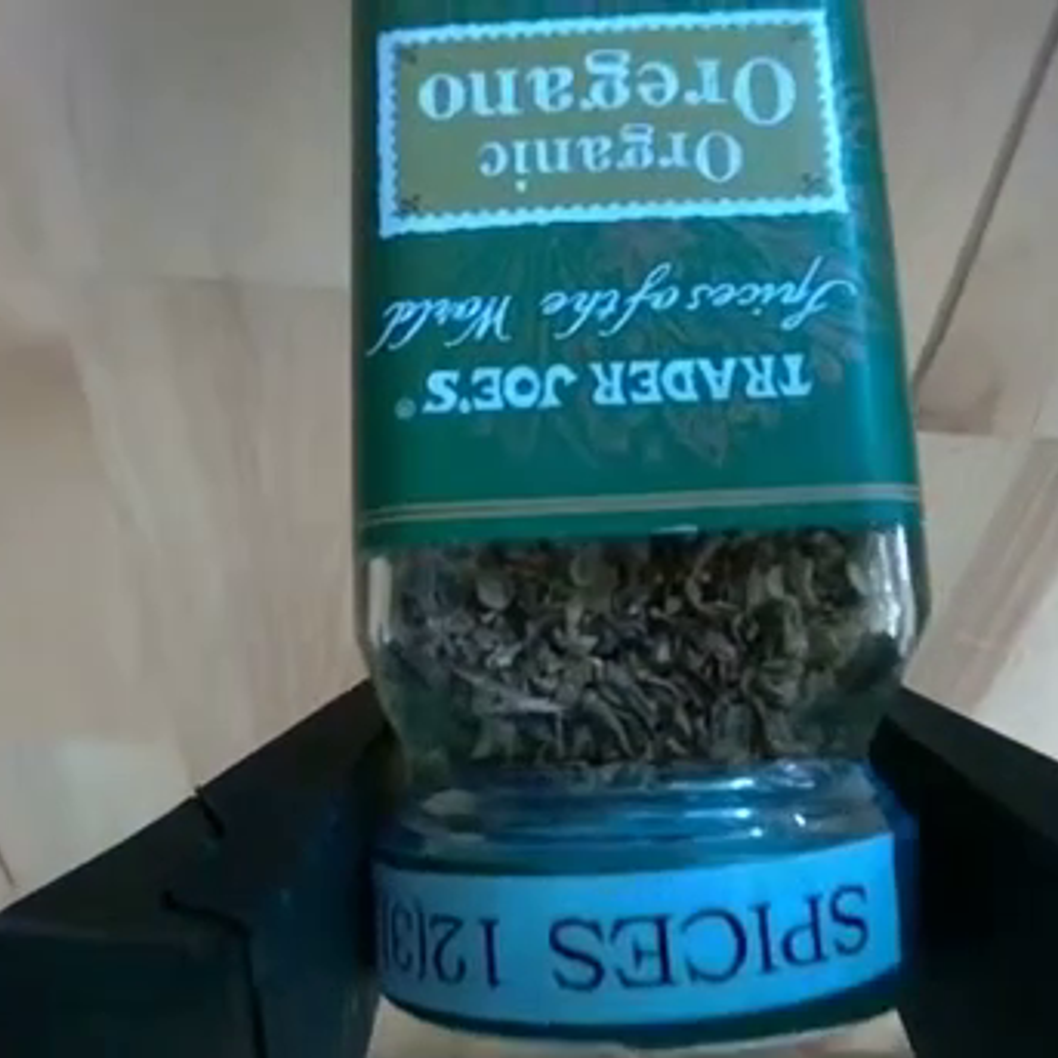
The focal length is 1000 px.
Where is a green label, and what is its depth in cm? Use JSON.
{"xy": [633, 374], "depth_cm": 7.0}
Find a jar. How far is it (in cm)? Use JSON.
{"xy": [643, 553], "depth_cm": 7.0}
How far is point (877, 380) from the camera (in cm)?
7.2
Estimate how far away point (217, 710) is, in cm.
21.1
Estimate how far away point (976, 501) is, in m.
0.178
